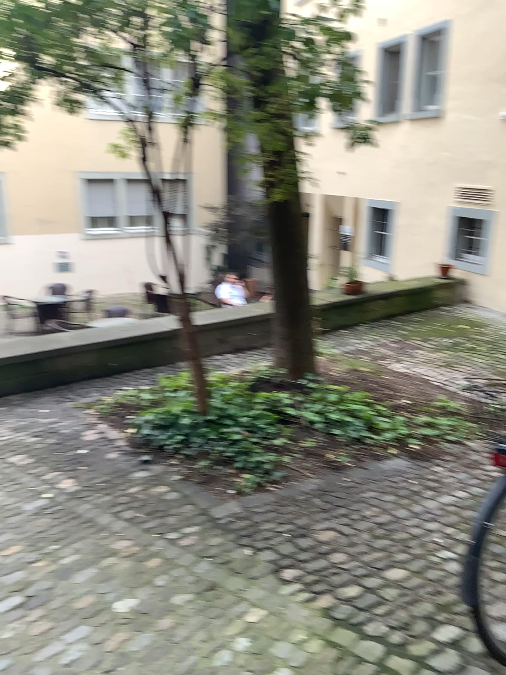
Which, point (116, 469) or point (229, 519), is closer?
point (229, 519)

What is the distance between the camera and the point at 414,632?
80.0 inches

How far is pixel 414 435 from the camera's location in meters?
3.92

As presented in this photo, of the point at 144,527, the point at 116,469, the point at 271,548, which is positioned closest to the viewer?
the point at 271,548

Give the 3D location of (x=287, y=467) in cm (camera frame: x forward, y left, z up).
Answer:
(345, -22, -84)

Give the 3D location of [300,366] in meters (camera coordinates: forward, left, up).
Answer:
(4.68, -0.40, -0.30)

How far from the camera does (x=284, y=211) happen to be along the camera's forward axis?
13.0 ft

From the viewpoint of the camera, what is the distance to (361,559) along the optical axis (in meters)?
2.50

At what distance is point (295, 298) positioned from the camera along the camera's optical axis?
174 inches

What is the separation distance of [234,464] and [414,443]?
1.25 metres

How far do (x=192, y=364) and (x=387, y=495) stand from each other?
1.55 m

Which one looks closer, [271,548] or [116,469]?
[271,548]

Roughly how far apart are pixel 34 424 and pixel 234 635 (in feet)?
9.28

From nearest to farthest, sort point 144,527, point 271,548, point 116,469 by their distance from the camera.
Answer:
1. point 271,548
2. point 144,527
3. point 116,469

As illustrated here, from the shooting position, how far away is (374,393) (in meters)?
4.52

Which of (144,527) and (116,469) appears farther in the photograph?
(116,469)

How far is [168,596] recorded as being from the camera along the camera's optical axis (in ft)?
7.47

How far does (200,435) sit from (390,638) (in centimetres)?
196

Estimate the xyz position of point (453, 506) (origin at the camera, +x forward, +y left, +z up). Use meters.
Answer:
(3.00, -1.08, -0.94)

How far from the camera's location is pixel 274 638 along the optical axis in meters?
2.03

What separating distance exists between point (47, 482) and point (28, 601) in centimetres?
114

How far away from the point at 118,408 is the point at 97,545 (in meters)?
2.00

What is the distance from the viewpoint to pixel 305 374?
4.70 meters
